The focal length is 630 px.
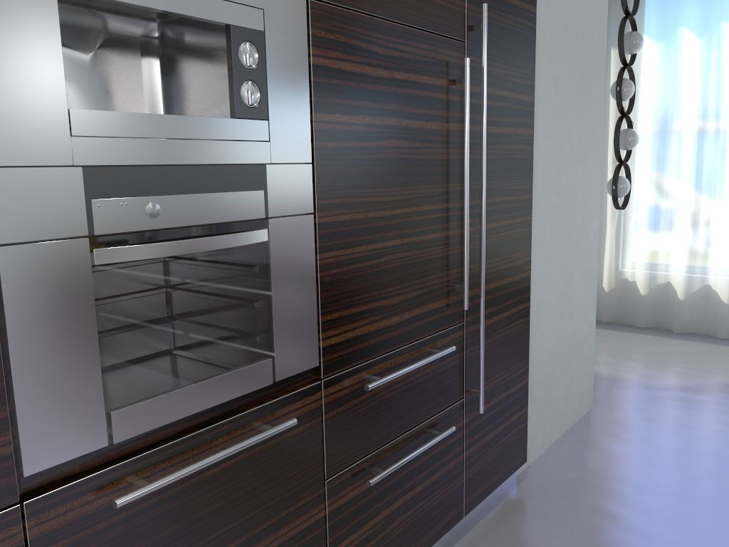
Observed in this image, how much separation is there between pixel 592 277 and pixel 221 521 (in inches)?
110

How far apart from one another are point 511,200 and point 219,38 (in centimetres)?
151

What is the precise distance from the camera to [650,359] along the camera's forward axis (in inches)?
188

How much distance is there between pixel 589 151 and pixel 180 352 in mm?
2773

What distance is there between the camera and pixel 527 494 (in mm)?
2862

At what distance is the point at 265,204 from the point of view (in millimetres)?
1530

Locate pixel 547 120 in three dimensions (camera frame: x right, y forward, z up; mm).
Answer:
(862, 2967, 718)

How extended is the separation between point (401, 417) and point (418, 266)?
19.7 inches

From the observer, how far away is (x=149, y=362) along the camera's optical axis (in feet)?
4.30

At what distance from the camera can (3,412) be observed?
3.57ft

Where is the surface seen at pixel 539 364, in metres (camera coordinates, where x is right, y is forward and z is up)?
(0.87, 3.14, -0.45)

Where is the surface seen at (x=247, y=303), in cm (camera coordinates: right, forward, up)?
(-28, 151, -7)

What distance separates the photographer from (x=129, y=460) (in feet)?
4.24

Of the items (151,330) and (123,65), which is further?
(123,65)

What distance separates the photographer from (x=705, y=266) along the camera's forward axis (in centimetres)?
531

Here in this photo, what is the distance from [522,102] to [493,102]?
26 centimetres

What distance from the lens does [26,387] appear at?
112 centimetres

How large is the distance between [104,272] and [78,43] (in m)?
0.56

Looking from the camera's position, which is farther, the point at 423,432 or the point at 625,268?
the point at 625,268

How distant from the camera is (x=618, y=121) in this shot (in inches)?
176

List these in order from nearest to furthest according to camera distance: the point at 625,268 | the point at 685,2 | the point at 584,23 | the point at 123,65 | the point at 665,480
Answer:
the point at 123,65 → the point at 665,480 → the point at 584,23 → the point at 685,2 → the point at 625,268

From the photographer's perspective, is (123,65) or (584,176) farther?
(584,176)

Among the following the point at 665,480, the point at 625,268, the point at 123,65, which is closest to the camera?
the point at 123,65
